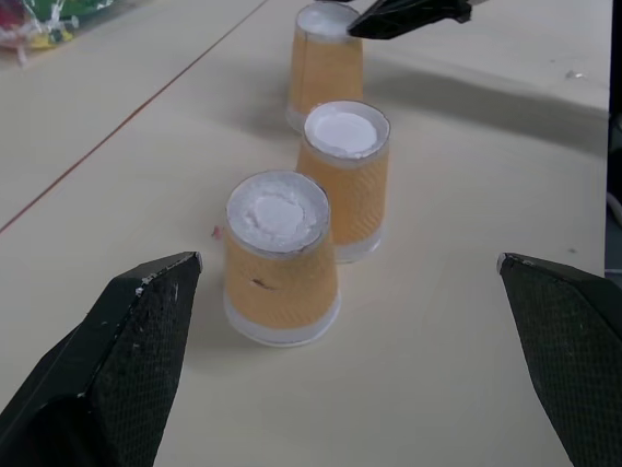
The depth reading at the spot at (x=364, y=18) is 29.5cm.
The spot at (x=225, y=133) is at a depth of 35.1cm.
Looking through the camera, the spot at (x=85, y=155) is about 32.8cm away.
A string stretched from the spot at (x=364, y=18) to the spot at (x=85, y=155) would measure 22.9cm.
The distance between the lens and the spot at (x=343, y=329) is 25.4cm.
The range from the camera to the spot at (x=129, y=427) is 6.5cm.
